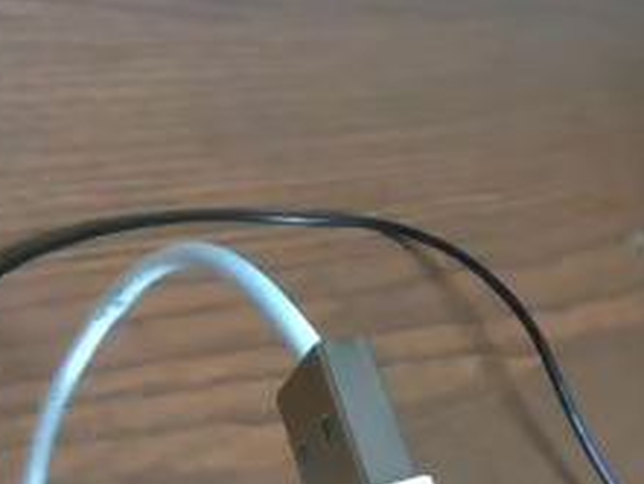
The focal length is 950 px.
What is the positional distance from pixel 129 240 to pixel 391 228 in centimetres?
11.7

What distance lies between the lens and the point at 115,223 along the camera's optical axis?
356 mm

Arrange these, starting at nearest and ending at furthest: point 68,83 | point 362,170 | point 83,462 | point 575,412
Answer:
point 83,462 → point 68,83 → point 575,412 → point 362,170

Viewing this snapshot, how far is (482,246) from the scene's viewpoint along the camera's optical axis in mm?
444

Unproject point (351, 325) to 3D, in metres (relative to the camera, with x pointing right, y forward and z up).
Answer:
(0.013, 0.385, -0.034)

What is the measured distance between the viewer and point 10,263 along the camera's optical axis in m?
0.327

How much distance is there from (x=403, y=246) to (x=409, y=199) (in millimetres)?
27

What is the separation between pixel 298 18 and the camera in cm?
46.0

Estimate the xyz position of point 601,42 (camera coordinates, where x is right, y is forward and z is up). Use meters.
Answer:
(0.176, 0.587, 0.125)

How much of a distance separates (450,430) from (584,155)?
0.208 m

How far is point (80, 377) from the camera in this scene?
32.2cm

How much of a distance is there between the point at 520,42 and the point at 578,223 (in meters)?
0.117

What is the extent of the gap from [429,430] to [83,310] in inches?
5.50

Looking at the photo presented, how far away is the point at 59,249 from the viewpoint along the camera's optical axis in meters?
0.343

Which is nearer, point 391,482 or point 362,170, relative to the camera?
point 391,482

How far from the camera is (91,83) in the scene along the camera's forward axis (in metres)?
0.385

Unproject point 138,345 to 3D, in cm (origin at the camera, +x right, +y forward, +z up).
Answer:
(-6.1, 33.8, -3.6)

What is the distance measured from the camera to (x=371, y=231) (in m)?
0.416

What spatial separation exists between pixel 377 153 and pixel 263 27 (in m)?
0.075

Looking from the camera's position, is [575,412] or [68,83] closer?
[68,83]

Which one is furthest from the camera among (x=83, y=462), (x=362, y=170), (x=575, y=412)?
(x=362, y=170)

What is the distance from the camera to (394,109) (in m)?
0.461
